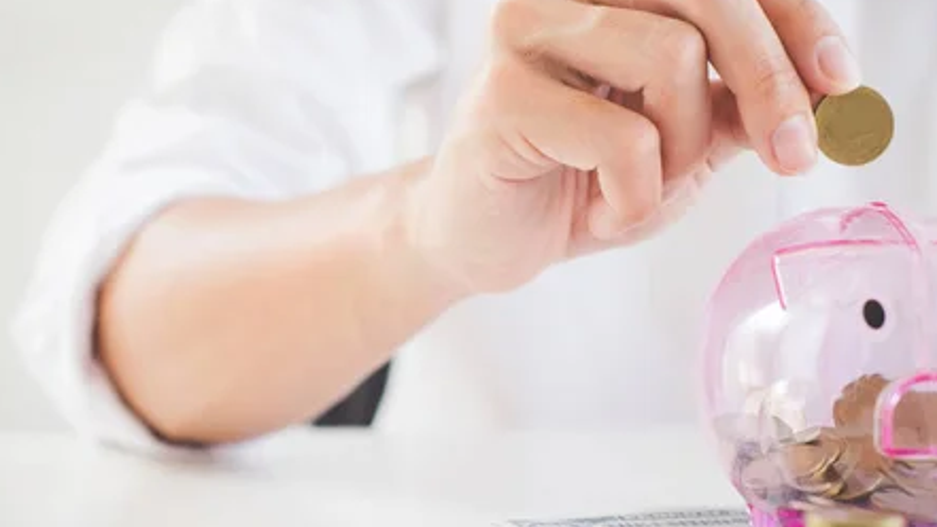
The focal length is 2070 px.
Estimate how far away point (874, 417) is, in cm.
52.8
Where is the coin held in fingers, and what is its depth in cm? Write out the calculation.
Position in the image: (855, 126)
Edges: (819, 143), (891, 111)
Span in the image = sqrt((891 - 819)^2 + (143 - 111)^2) = 79 px
True span ≈ 2.2 cm
Depth = focal length * true span / span in the image = 2070 * 2.2 / 79 = 57.6 cm
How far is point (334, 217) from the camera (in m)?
0.768
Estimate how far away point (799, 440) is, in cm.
54.1
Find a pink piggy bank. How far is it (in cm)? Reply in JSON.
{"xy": [878, 375], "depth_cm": 54.1}
